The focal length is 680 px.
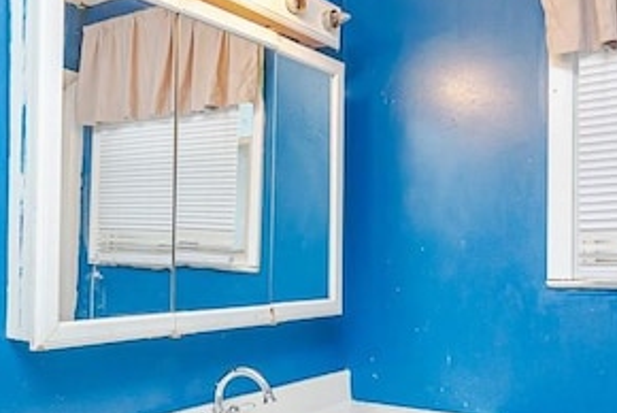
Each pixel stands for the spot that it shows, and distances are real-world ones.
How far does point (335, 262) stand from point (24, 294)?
980mm

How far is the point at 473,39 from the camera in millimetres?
1948

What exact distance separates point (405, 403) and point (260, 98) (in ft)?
3.21

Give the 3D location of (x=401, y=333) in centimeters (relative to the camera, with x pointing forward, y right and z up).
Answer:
(201, 28, -38)

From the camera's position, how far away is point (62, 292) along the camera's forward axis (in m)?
1.30

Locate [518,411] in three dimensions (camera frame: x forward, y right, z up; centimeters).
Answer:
(179, 57, -56)

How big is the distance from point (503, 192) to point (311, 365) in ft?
2.46

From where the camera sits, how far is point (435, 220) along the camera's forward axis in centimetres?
198

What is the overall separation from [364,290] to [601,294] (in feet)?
2.30

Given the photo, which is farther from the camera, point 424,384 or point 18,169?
point 424,384

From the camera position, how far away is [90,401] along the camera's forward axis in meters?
1.41

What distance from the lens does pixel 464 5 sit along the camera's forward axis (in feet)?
6.47

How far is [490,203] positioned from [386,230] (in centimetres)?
34

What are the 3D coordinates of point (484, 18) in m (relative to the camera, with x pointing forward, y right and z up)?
(1.94, 0.50, 0.53)

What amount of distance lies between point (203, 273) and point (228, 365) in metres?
0.28

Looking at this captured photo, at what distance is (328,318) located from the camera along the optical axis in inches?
82.0

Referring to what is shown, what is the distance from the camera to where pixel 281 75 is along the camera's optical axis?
1.89 metres

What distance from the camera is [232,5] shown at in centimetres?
174

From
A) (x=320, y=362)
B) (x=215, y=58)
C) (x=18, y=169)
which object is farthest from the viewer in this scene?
(x=320, y=362)

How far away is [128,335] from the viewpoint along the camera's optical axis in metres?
1.41

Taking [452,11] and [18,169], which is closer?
[18,169]

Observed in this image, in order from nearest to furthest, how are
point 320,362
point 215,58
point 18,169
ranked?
point 18,169 → point 215,58 → point 320,362
